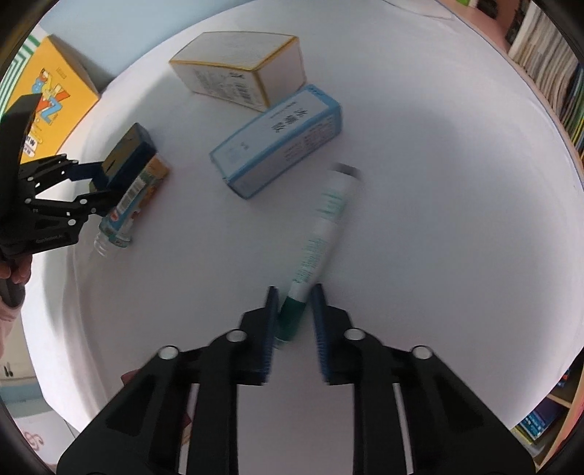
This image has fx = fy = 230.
Prompt: Which object lies further away from the lens, the spot at (204, 202) or the spot at (355, 250)?
Response: spot at (204, 202)

Prompt: Which object lies further away from the lens, the spot at (332, 113) or the spot at (255, 327)?
Response: spot at (332, 113)

Prompt: Which object lies further away from the lens, the spot at (196, 79) or the spot at (321, 94)?
Response: spot at (196, 79)

